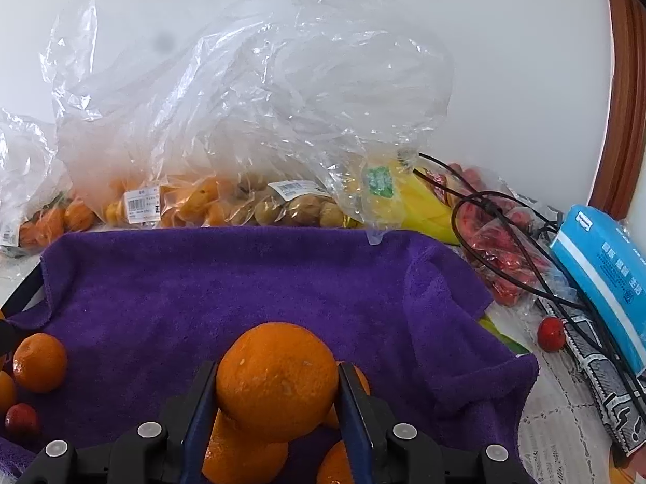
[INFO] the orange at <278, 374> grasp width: 3.8 centimeters
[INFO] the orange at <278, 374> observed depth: 9.3 centimeters
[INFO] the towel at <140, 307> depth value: 23.0 centimeters
